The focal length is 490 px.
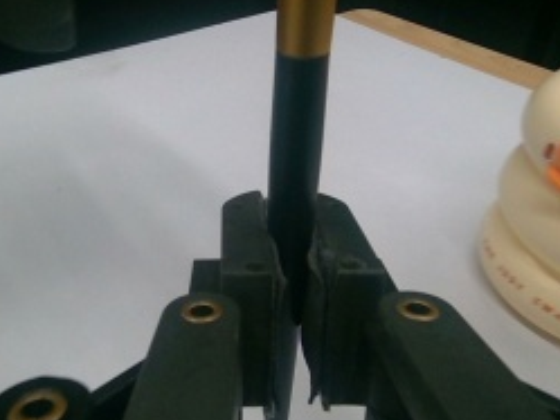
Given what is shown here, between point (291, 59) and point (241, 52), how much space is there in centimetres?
41.4

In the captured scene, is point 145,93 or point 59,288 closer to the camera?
point 59,288

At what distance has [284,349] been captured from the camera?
9.3 centimetres

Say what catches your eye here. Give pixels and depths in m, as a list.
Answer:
- slim stick (297, 102): 0.078 m

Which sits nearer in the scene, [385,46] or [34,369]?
[34,369]

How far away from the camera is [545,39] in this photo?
141.5 cm

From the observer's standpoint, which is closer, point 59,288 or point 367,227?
point 59,288

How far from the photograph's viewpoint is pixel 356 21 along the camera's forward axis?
0.59 metres

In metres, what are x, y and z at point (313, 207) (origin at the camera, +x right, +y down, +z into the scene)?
(0.006, 0.000, 0.088)

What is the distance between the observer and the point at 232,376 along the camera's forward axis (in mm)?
57

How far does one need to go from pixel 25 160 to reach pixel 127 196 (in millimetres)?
85

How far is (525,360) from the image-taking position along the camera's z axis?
0.22 meters

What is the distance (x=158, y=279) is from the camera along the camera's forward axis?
241mm

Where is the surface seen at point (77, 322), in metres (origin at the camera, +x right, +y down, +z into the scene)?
(-0.094, 0.052, 0.219)

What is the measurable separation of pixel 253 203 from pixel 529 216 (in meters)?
0.15

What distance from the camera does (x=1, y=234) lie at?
25.9cm

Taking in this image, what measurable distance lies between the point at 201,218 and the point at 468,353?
226 millimetres

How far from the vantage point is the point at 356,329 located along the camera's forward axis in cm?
8.0
